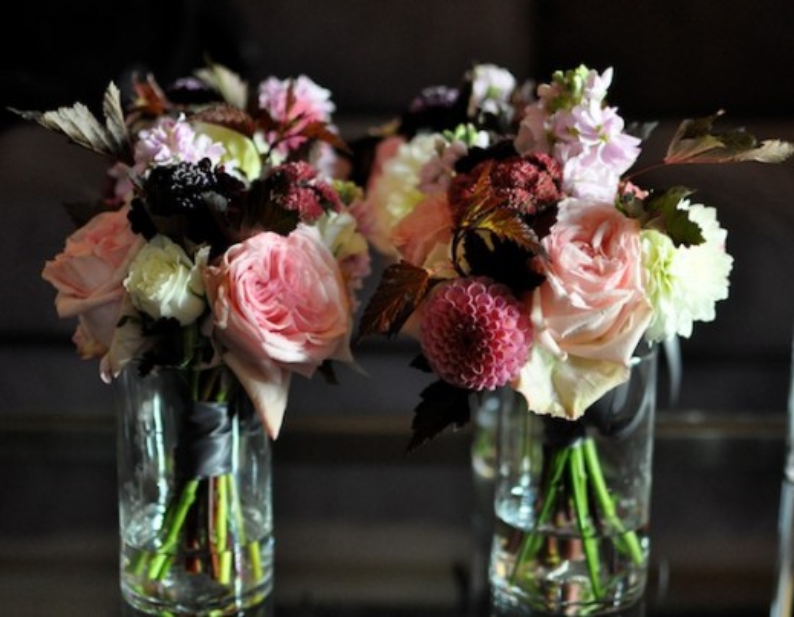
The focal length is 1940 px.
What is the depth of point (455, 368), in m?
1.156
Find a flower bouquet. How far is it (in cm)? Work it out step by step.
Position in the image: (205, 308)
Endpoints: (191, 611), (219, 65)
Apparent size = sqrt((219 - 191)^2 + (611 - 65)^2) = 547 px
Actual size ≈ 34.5 cm
Distance = focal length * actual size / apparent size = 1940 * 34.5 / 547 = 122.4 cm
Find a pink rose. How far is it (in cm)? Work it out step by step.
Position in the image: (585, 310)
Endpoints: (565, 417), (606, 204)
Apparent size = sqrt((606 - 565)^2 + (417 - 204)^2) = 217 px
Actual size ≈ 13.0 cm
Distance = focal length * actual size / apparent size = 1940 * 13.0 / 217 = 116.2 cm
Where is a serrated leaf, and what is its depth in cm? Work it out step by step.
Position in the image: (89, 126)
Endpoints: (11, 109), (127, 133)
Apparent size = sqrt((127 - 11)^2 + (133 - 109)^2) = 118 px
Actual size ≈ 7.5 cm
Distance = focal length * actual size / apparent size = 1940 * 7.5 / 118 = 123.3 cm
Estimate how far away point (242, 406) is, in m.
1.253
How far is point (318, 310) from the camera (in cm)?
119.3
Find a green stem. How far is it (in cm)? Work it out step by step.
Position in the image: (585, 516)
Endpoints: (574, 444), (597, 597)
Apparent size = sqrt((597 - 574)^2 + (597 - 444)^2) = 155 px
Actual size ≈ 10.1 cm
Distance = focal length * actual size / apparent size = 1940 * 10.1 / 155 = 126.4 cm
